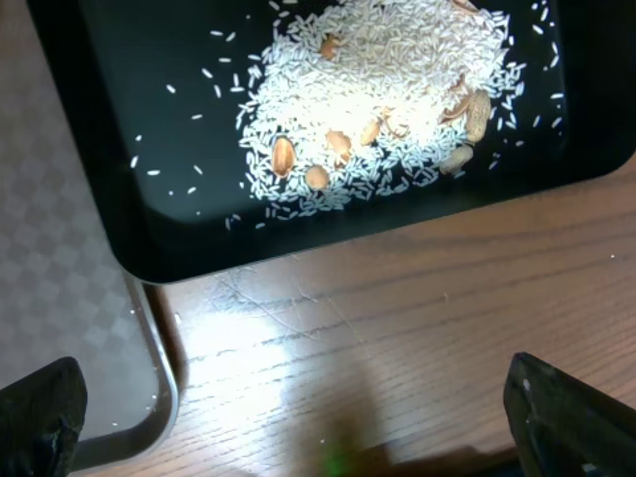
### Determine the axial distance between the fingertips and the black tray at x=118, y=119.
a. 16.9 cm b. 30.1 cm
a

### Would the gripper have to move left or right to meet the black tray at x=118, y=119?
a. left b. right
a

